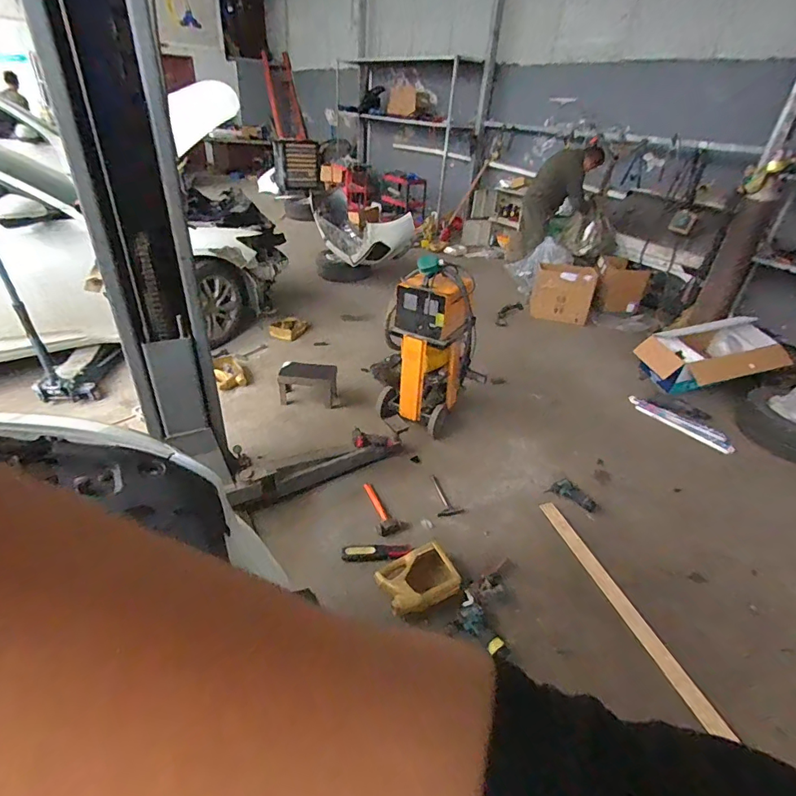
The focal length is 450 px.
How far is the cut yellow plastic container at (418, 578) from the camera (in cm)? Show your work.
Edges: (392, 609), (458, 570)
Actual size ~ 28.8 cm
Size in the image = sqrt((458 - 392)**2 + (609 - 570)**2) = 77 px
Distance = focal length * actual size / size in the image = 450 * 28.8 / 77 = 168.3 cm
